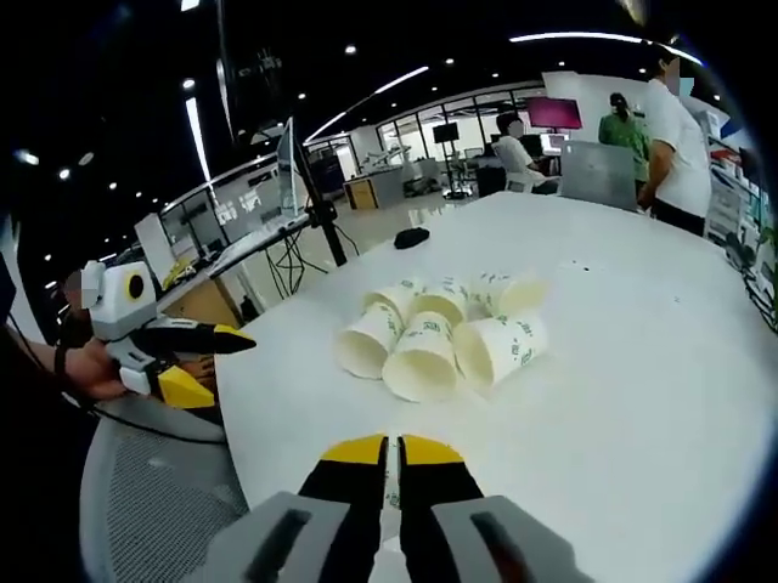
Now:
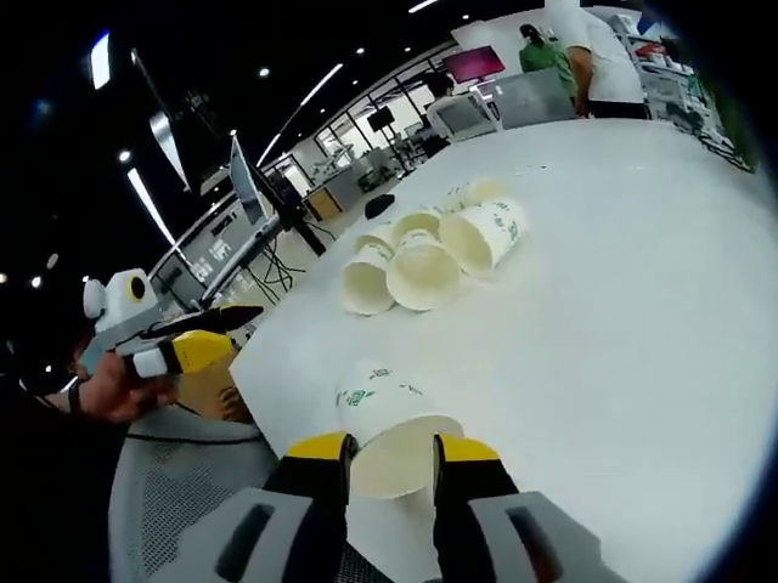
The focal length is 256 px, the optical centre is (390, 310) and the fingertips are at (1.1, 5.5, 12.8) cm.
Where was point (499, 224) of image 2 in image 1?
[514, 351]
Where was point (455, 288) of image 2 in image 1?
[449, 391]
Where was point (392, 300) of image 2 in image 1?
[383, 378]
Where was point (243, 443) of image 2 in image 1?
[210, 445]
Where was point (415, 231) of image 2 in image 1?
[430, 315]
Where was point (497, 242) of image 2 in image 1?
[504, 367]
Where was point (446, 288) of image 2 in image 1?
[441, 387]
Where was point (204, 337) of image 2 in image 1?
[188, 385]
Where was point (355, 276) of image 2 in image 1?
[359, 341]
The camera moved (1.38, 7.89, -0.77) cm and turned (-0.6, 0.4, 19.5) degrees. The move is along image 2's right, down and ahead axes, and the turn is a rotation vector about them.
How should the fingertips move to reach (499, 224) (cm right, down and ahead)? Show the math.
Match in image 1: (514, 351)
Lens distortion: too large to triangulate
Estimated depth ≈ 22.4 cm
Right of the camera ≈ 10.6 cm
Down from the camera ≈ -8.4 cm
Offset = (right, down, depth) - fingertips = (10.6, -8.4, 22.4) - (1.1, 5.5, 12.8) = (9.5, -13.9, 9.6) cm
Between the fingers? no
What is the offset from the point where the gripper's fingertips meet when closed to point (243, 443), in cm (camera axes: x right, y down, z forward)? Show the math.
Match in image 1: (210, 445)
Lens distortion: too large to triangulate
Estimated depth ≈ 23.9 cm
Right of the camera ≈ -17.6 cm
Down from the camera ≈ 16.1 cm
Offset = (right, down, depth) - fingertips = (-17.6, 16.1, 23.9) - (1.1, 5.5, 12.8) = (-18.7, 10.6, 11.1) cm
Between the fingers? no
